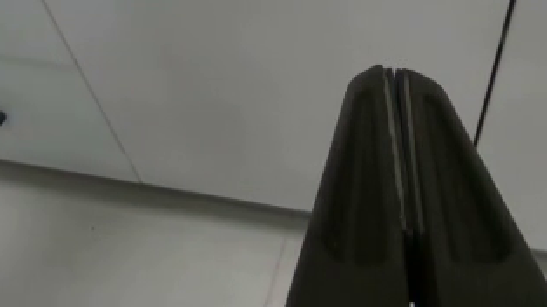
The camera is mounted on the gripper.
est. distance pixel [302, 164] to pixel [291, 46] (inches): 7.4
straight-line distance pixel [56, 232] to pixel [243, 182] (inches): 12.3
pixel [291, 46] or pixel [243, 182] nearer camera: pixel [291, 46]
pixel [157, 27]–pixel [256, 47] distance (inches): 3.6
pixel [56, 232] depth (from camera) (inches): 33.8
